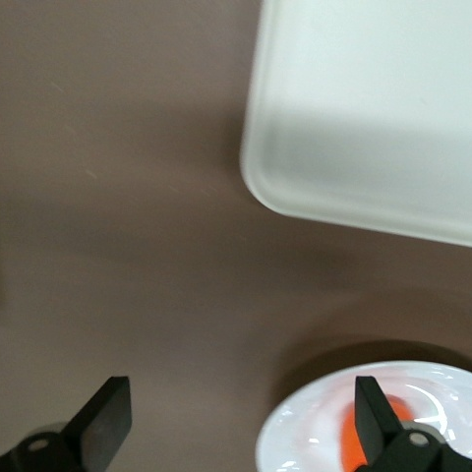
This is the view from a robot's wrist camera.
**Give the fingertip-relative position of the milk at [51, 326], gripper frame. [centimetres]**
No milk in this image

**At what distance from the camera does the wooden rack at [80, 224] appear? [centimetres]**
No wooden rack in view

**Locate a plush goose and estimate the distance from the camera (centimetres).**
Not in frame

